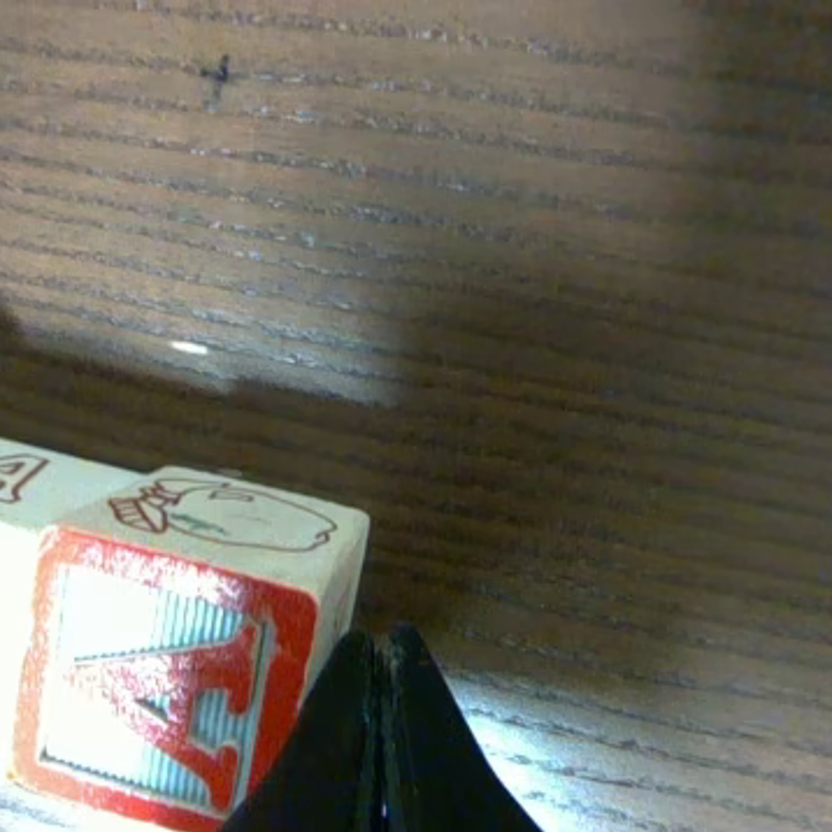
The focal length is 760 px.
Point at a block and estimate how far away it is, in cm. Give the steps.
Pixel: (198, 572)
Edges: (35, 611), (313, 680)
Size in the image = sqrt((313 - 35)**2 + (680 - 611)**2) = 286 px
Physical size ~ 2.9 cm
Depth = focal length * physical size / size in the image = 760 * 2.9 / 286 = 7.7 cm
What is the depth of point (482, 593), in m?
0.099
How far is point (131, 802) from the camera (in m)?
0.078
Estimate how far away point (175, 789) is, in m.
0.077
